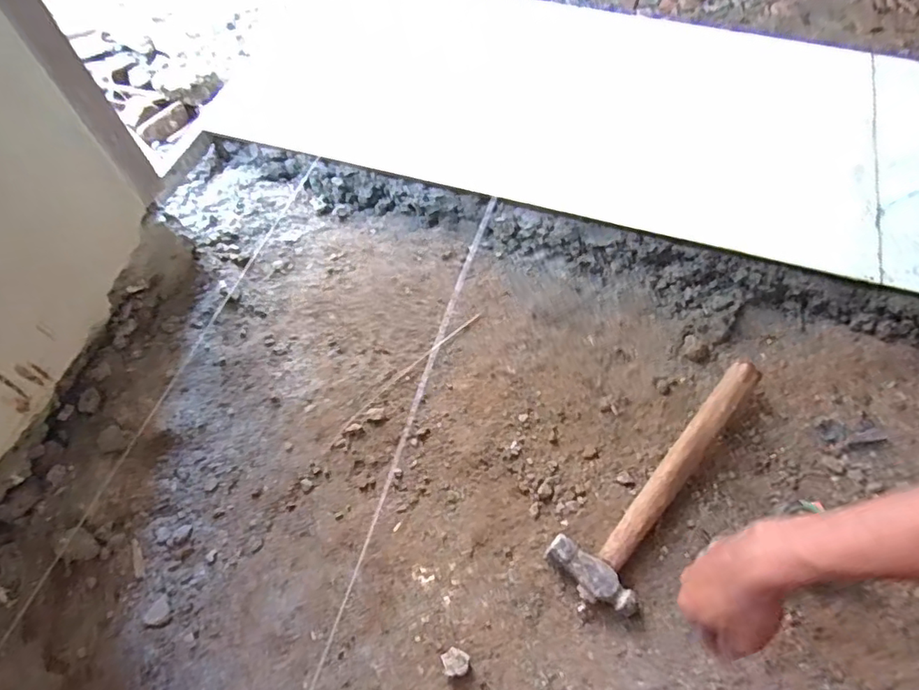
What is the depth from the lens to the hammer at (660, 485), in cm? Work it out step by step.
Opposite edges: (747, 361), (615, 610)
Real span parallel to the image plane ~ 31.9 cm
Apparent span = sqrt((747 - 615)**2 + (610 - 361)**2) = 282 px
Focal length ~ 550 px
Distance from the camera = focal length * real span / apparent span = 550 * 31.9 / 282 = 62.2 cm
